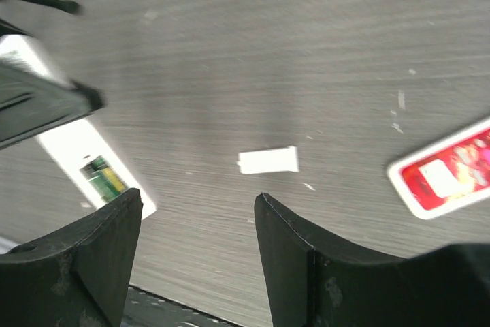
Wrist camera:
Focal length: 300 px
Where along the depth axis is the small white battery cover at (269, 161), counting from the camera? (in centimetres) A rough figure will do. 32 centimetres
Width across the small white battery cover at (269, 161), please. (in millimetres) 26 millimetres
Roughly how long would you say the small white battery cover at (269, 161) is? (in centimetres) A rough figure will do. 7 centimetres
